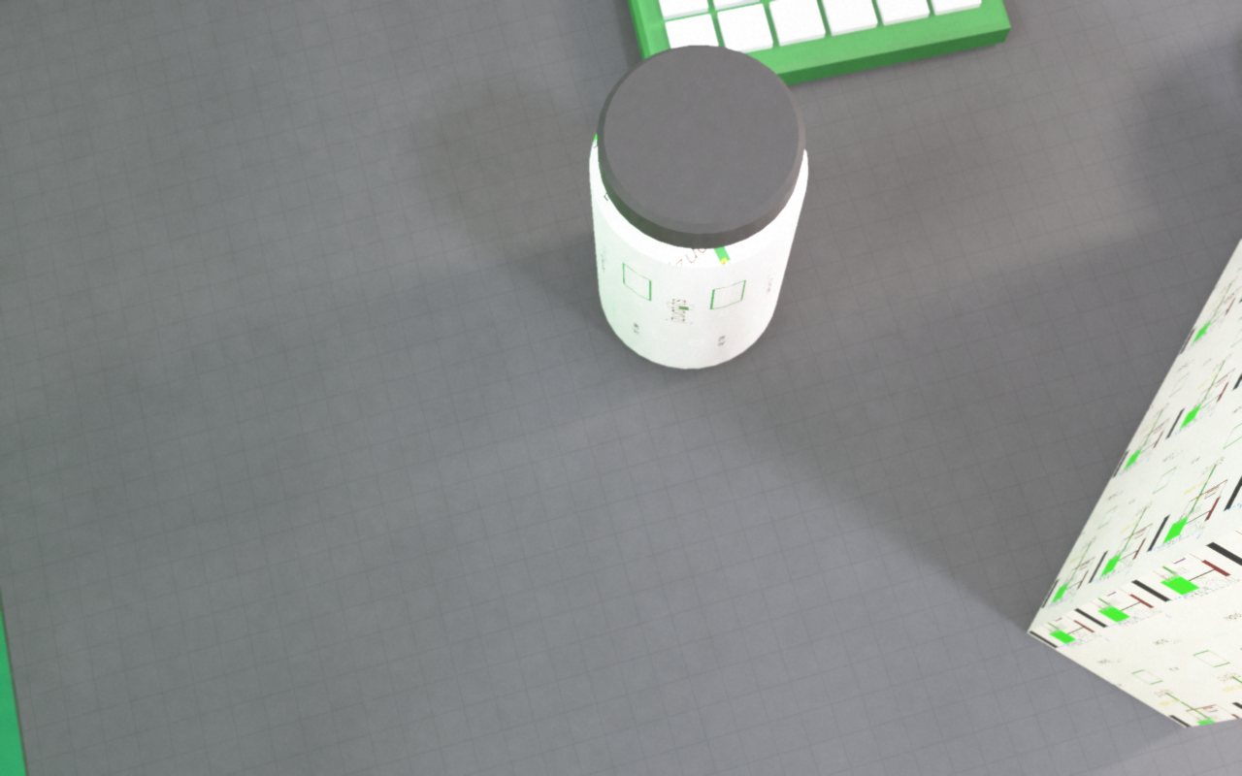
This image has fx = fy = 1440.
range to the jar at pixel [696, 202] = 37.9 cm
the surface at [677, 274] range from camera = 40.1 cm
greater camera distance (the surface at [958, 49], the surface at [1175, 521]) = the surface at [958, 49]
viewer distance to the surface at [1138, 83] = 51.8 cm
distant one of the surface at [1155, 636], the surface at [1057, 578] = the surface at [1057, 578]
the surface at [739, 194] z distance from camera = 37.9 cm
